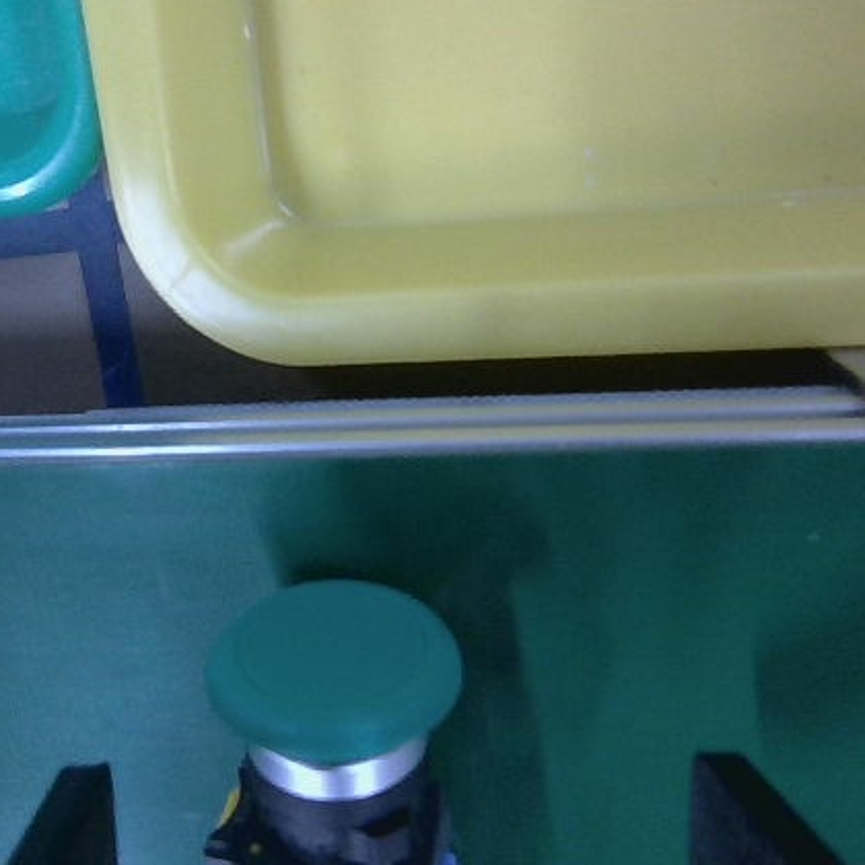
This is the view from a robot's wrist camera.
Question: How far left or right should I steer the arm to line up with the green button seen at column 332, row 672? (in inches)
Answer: 0.4 inches to the left

